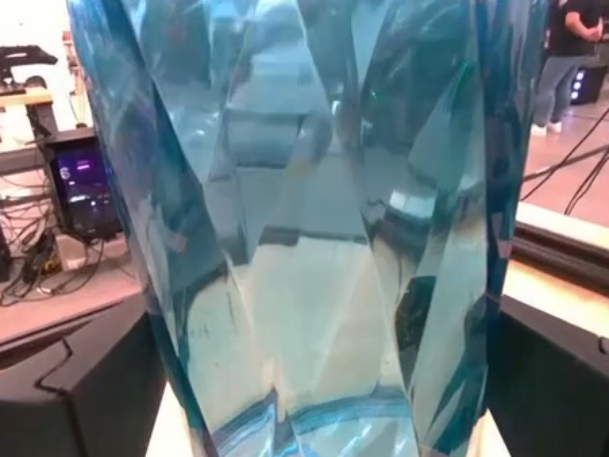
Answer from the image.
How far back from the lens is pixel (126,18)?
5.6 centimeters

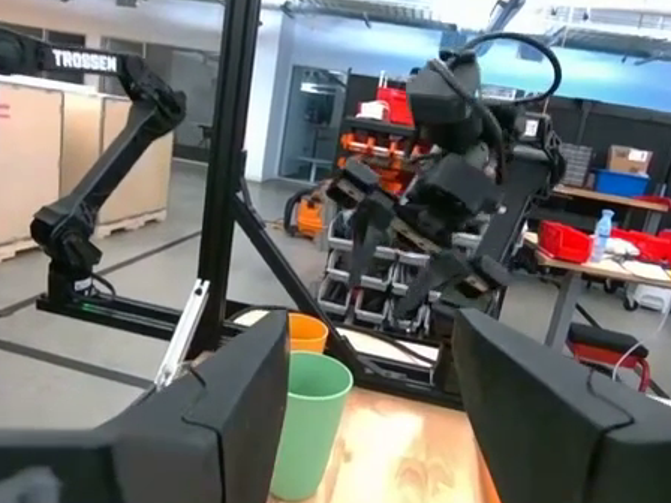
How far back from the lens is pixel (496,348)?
8.5 centimeters

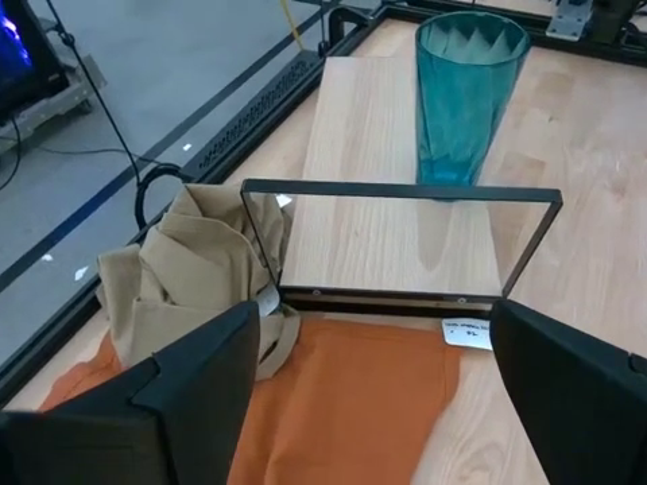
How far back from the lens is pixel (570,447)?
7.5 centimeters

